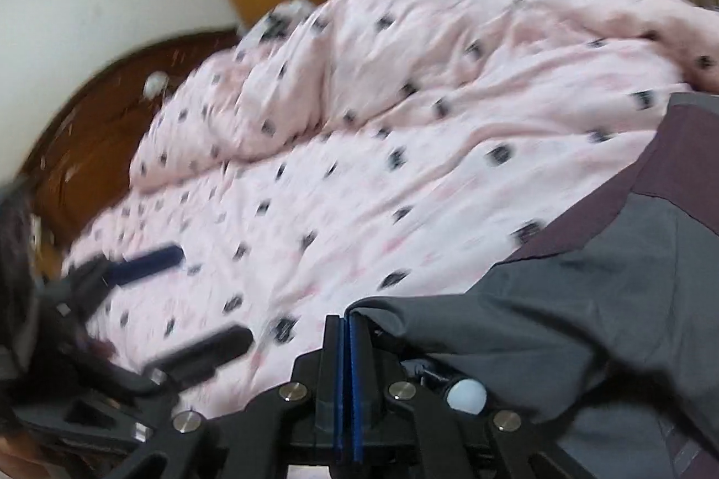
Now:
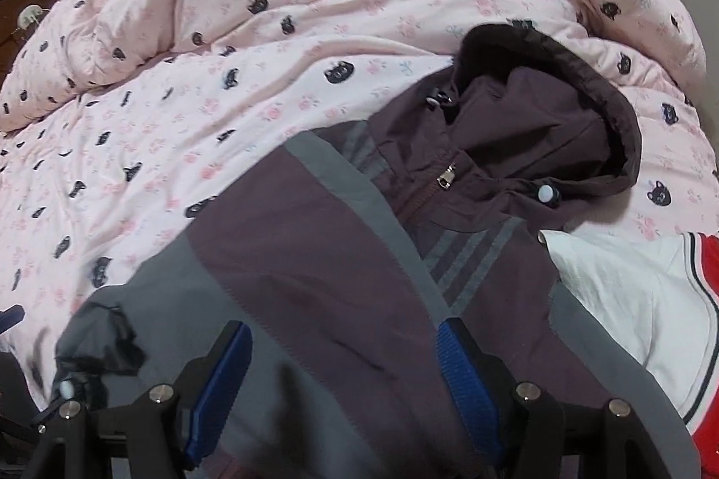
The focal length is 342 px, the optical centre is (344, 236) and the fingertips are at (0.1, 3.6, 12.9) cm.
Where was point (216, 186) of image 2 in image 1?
[405, 259]
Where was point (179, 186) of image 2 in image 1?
[364, 257]
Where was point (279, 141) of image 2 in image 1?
[457, 219]
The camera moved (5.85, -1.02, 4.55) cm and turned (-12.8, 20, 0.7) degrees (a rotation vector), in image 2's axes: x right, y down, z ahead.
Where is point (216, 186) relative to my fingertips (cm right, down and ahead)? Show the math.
Match in image 1: (405, 259)
Lens distortion: too large to triangulate
Depth ≈ 30.3 cm
Right of the camera ≈ -12.1 cm
Down from the camera ≈ -4.7 cm
Offset = (right, down, depth) − fingertips = (-12.1, -4.7, 30.3) − (0.1, 3.6, 12.9) = (-12.2, -8.3, 17.4) cm
Between the fingers? no
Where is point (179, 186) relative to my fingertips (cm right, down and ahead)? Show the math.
Match in image 1: (364, 257)
Lens distortion: too large to triangulate
Depth ≈ 31.7 cm
Right of the camera ≈ -16.9 cm
Down from the camera ≈ -5.1 cm
Offset = (right, down, depth) − fingertips = (-16.9, -5.1, 31.7) − (0.1, 3.6, 12.9) = (-17.0, -8.7, 18.8) cm
Between the fingers? no
